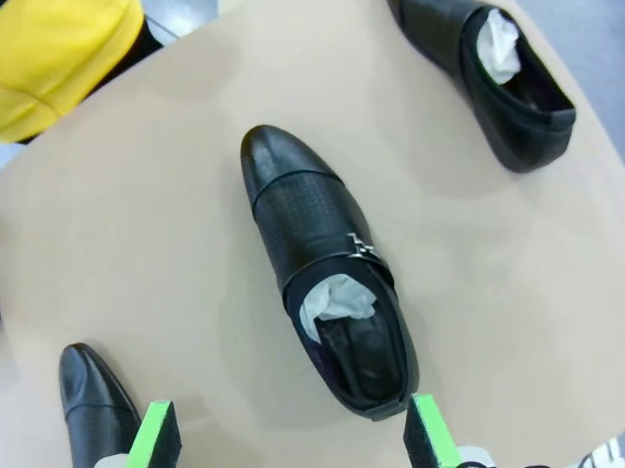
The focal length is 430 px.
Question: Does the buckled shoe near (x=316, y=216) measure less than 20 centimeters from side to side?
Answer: Yes

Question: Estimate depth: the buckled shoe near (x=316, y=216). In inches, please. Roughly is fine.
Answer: 13

